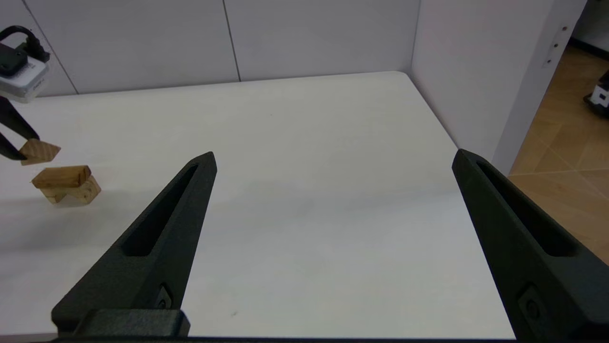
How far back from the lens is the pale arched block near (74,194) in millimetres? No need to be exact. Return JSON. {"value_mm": 401}
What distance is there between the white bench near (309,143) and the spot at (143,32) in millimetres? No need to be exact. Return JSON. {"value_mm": 449}
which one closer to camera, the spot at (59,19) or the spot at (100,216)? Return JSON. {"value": "spot at (100,216)"}
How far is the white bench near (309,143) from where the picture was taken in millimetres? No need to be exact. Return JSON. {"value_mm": 486}
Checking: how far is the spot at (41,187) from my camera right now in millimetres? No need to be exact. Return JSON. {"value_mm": 388}
